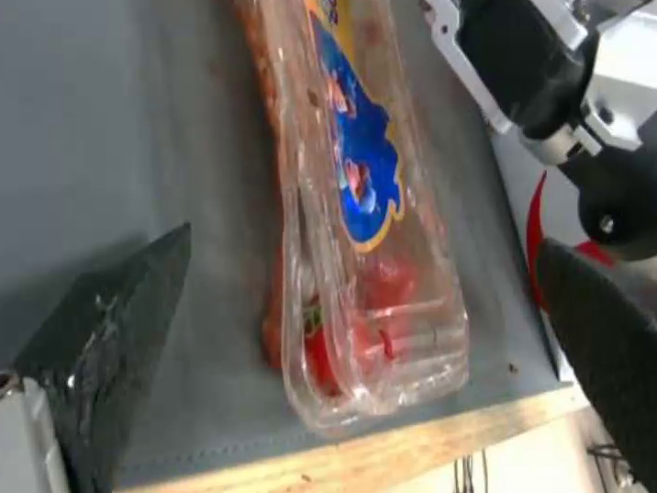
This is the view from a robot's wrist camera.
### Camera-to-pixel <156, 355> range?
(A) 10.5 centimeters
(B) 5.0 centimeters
A

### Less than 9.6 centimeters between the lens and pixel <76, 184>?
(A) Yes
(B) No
B

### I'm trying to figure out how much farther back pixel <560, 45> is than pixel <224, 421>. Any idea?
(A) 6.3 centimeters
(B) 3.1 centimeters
B

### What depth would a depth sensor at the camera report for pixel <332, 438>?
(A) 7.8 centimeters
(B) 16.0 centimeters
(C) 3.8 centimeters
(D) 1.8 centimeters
B

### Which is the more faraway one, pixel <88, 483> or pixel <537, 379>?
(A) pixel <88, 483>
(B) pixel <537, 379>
B

